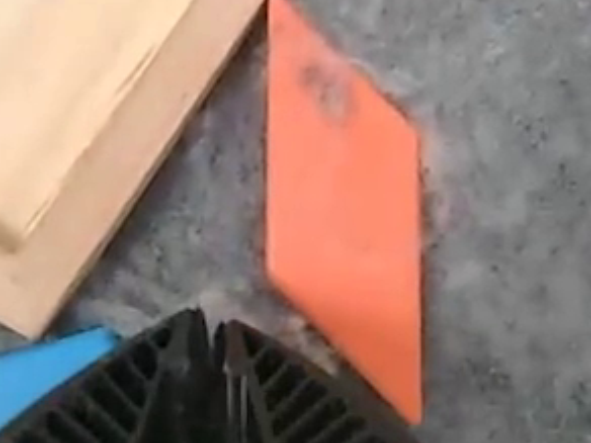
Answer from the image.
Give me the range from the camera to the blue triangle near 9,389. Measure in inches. 5
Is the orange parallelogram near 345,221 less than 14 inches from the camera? Yes.
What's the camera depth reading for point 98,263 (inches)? 6
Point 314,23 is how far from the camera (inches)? 6
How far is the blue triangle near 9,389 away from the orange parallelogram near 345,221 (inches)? 2
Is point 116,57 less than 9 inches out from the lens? Yes.
